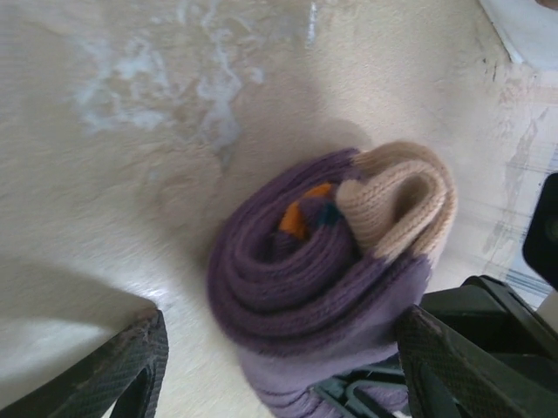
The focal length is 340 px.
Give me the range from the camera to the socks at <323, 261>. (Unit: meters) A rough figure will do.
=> 0.08 meters
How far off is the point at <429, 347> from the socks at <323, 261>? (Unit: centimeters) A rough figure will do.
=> 3 centimeters
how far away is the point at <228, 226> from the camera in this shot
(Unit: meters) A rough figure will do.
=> 0.10 meters
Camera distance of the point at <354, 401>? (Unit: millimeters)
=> 117 millimeters
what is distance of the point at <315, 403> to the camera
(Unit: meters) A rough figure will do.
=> 0.12 meters
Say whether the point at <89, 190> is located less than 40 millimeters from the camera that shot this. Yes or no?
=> No
